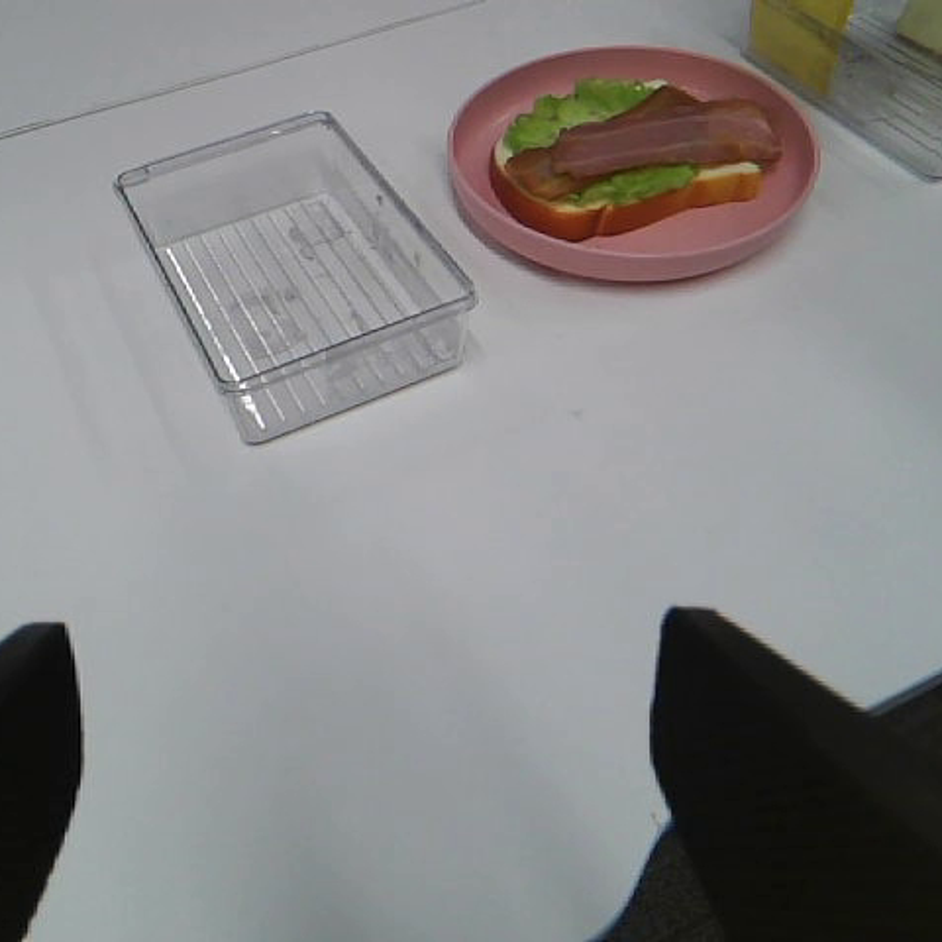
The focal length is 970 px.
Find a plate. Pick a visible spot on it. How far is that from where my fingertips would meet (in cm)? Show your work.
Where the fingertips would meet: pixel (358, 682), depth: about 12.1 cm
Plate: pixel (691, 244), depth: about 54.3 cm
Ahead = object depth - fingertip depth = 54.3 - 12.1 = 42.2 cm
Right of the fingertips: about 18.5 cm
Down from the fingertips: about -13.5 cm
Distance = sqrt(ahead^2 + right^2 + down^2) = sqrt(42.2^2 + 18.5^2 + (-13.5)^2) = 48.0 cm
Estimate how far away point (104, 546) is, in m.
0.44
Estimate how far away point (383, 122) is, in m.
0.65
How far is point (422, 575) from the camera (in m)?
0.42
